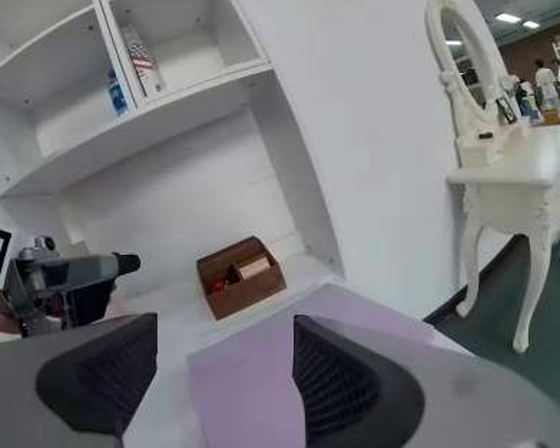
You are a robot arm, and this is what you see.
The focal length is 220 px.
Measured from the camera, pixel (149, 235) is 23.8 inches away.
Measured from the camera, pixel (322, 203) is 19.1 inches away.
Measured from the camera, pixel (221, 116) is 22.8 inches away.
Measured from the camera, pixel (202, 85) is 13.7 inches away.
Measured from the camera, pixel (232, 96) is 18.2 inches away.
